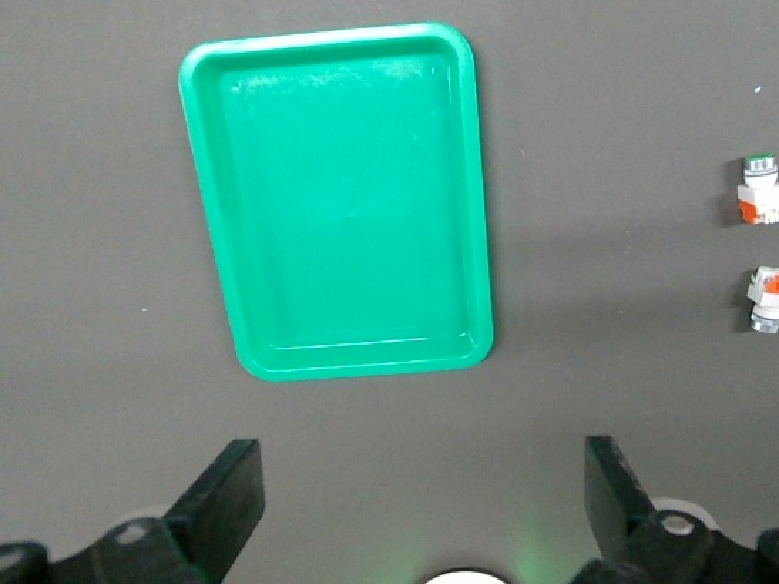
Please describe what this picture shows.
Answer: The picture shows an empty green tray on a plain grey surface, with two small white and orange objects at the right edge and black gripper fingers at the bottom.
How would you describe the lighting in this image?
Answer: Fairly even, with soft shadows.
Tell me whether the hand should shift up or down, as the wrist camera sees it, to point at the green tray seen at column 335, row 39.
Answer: up
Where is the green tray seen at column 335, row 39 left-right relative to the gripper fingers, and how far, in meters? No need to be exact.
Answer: left 0.10
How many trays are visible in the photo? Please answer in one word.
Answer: One
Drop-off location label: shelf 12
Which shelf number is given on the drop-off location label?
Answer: The label gives shelf number 12.
